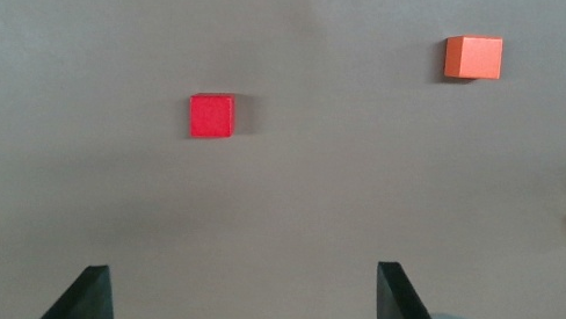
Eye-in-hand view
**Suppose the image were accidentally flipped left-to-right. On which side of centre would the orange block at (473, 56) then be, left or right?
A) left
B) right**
A

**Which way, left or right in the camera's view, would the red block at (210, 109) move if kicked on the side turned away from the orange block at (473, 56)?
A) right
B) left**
A

